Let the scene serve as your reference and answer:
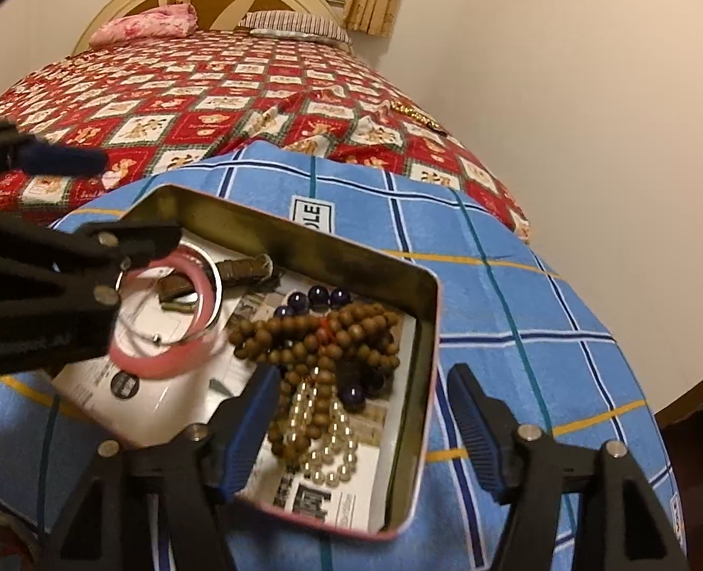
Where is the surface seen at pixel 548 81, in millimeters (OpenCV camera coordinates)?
(673, -709, 787)

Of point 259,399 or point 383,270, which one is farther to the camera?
point 383,270

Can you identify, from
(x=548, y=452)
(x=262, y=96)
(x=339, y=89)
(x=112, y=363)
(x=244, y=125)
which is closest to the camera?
(x=548, y=452)

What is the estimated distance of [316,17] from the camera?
3.749 feet

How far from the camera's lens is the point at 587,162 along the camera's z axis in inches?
27.90

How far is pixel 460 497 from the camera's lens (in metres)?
0.12

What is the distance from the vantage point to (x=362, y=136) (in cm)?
35.3

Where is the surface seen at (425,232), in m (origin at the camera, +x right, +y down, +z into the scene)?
(0.057, -0.041, 0.242)

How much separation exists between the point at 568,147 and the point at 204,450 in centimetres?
110.5

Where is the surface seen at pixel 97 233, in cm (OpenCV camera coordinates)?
(-9.1, -1.9, 8.8)

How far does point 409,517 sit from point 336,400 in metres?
0.06

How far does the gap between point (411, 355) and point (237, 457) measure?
118 mm

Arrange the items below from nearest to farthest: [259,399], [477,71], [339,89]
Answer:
[259,399]
[339,89]
[477,71]

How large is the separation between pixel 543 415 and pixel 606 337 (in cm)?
12.5

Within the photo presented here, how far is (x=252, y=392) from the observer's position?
3.56 inches

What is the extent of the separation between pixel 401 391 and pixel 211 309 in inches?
4.11

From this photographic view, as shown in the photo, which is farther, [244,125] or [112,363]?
[244,125]

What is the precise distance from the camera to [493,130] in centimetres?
108.6

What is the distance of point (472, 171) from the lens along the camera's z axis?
0.41 m

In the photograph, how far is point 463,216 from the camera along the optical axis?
0.27 metres

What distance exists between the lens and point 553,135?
813mm

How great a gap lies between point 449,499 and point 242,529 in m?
0.09

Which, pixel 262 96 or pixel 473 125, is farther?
pixel 473 125
